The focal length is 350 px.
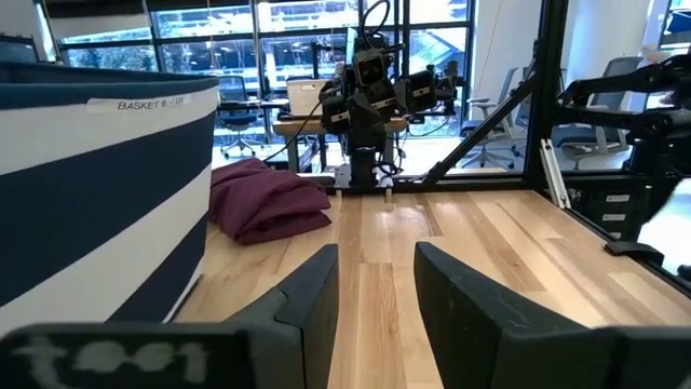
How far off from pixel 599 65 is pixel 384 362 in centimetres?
413.7

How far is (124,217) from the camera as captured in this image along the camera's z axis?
0.798 feet

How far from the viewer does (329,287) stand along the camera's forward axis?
0.083 metres

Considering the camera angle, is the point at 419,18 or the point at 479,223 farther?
the point at 419,18

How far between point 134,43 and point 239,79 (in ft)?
3.760

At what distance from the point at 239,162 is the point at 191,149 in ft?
1.373

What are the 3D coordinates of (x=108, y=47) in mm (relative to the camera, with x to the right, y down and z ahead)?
(-2522, -1591, 3638)

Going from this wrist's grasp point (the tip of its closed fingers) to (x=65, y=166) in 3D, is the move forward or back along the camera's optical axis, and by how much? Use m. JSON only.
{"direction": "forward", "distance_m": 0.071}

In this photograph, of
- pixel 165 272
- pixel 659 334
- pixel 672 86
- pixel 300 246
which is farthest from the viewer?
pixel 672 86

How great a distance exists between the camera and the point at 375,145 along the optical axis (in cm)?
74.0

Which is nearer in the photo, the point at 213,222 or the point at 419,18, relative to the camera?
the point at 213,222

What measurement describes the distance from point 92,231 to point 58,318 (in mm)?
51

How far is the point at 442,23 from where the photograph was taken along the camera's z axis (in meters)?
3.554

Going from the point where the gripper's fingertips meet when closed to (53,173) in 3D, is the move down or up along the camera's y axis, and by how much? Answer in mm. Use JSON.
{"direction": "up", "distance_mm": 32}

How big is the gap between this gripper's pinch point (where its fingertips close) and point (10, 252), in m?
0.175

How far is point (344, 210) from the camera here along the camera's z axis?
687 millimetres

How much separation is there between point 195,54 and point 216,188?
3603mm

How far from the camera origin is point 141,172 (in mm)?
254

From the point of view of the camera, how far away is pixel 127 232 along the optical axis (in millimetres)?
251

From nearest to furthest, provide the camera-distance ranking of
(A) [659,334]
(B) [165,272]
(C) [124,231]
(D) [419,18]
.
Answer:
(A) [659,334]
(C) [124,231]
(B) [165,272]
(D) [419,18]

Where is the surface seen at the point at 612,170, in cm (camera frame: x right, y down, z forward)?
(57.5, -6.1, 75.2)

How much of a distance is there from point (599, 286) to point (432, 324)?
0.430 metres

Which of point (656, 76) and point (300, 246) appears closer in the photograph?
point (300, 246)

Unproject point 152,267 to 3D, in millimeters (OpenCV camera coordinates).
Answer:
(-173, 61, 307)

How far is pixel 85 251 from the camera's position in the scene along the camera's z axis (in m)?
0.209

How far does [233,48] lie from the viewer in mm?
3585

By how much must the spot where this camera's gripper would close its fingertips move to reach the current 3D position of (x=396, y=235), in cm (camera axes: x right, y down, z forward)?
(6.9, 4.1, 46.0)
